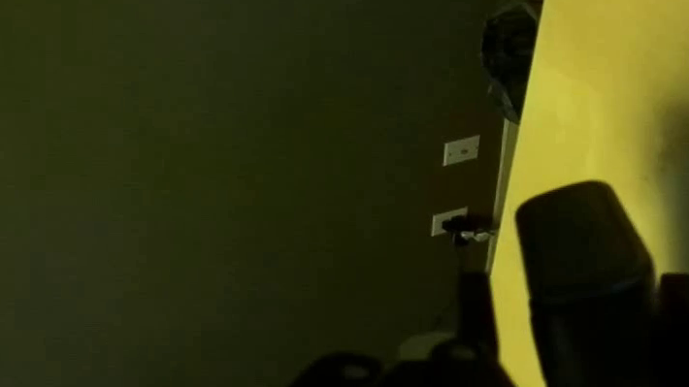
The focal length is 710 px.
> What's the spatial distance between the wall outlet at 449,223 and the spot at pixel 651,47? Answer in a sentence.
The actual distance between the wall outlet at 449,223 and the spot at pixel 651,47 is close to 1.83 metres.
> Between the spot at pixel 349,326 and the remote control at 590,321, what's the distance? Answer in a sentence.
The direct distance between the spot at pixel 349,326 and the remote control at 590,321 works out to 1.92 metres.
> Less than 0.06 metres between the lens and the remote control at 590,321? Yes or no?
no
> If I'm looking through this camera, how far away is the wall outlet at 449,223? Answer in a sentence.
Along the camera's viewing axis, the wall outlet at 449,223 is 2.01 metres out.
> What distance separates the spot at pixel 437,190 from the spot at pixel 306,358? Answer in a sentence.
The vector from the spot at pixel 437,190 to the spot at pixel 306,358 has a length of 0.60 metres.
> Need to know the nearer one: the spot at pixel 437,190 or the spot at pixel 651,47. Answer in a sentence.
Depth-wise, of the spot at pixel 437,190 and the spot at pixel 651,47, the nearer is the spot at pixel 651,47.
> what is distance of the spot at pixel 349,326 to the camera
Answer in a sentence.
The z-distance from the camera to the spot at pixel 349,326 is 2.03 metres.
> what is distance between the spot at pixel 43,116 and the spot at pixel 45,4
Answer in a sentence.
Going straight from the spot at pixel 43,116 to the spot at pixel 45,4 covers 0.21 metres.
